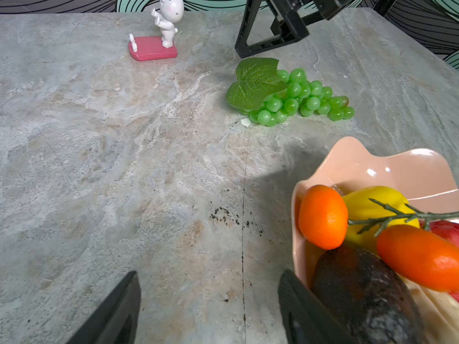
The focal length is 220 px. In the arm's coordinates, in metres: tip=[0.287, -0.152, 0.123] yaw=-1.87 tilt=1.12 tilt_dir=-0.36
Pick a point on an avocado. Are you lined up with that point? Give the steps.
Avocado: at (359, 288)
Spot straight below the gripper: (189, 306)
Offset right in the picture ≈ 0.093 m
Offset up in the picture ≈ 0.001 m
Picture right, in the arm's axes = (cos(yaw), sin(yaw)) = (cos(-1.87), sin(-1.87)) = (-0.295, -0.956)
Picture up, in the arm's axes = (-sin(yaw), cos(yaw)) = (0.956, -0.295)
Move = offset right × picture right + offset up × picture up = 0.093 × (-0.295, -0.956) + 0.001 × (0.956, -0.295) = (-0.026, -0.089) m
New position = tip + move = (0.287, -0.152) + (-0.026, -0.089) = (0.261, -0.241) m
Length of the move = √((-0.026)² + (-0.089)²) = 0.093 m
Lined up (within 0.02 m)? 0.093 ≥ 0.02, so no
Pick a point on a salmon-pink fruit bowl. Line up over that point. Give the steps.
Salmon-pink fruit bowl: at (416, 172)
Spot straight below the gripper: (189, 306)
Offset right in the picture ≈ 0.236 m
Offset up in the picture ≈ 0.109 m
Picture right, in the arm's axes = (cos(yaw), sin(yaw)) = (cos(-1.87), sin(-1.87)) = (-0.295, -0.956)
Picture up, in the arm's axes = (-sin(yaw), cos(yaw)) = (0.956, -0.295)
Move = offset right × picture right + offset up × picture up = 0.236 × (-0.295, -0.956) + 0.109 × (0.956, -0.295) = (0.035, -0.258) m
New position = tip + move = (0.287, -0.152) + (0.035, -0.258) = (0.322, -0.410) m
Length of the move = √(0.035² + (-0.258)²) = 0.260 m
Already lined up (within 0.02 m)? 0.260 ≥ 0.02, so no
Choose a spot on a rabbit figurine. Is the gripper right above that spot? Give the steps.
Rabbit figurine: at (171, 1)
Spot straight below the gripper: (189, 306)
Offset right in the picture ≈ -0.047 m
Offset up in the picture ≈ 0.340 m
Picture right, in the arm's axes = (cos(yaw), sin(yaw)) = (cos(-1.87), sin(-1.87)) = (-0.295, -0.956)
Picture up, in the arm's axes = (-sin(yaw), cos(yaw)) = (0.956, -0.295)
Move = offset right × picture right + offset up × picture up = -0.047 × (-0.295, -0.956) + 0.340 × (0.956, -0.295) = (0.339, -0.055) m
New position = tip + move = (0.287, -0.152) + (0.339, -0.055) = (0.626, -0.207) m
Length of the move = √(0.339² + (-0.055)²) = 0.343 m
Lined up (within 0.02 m)? 0.343 ≥ 0.02, so no
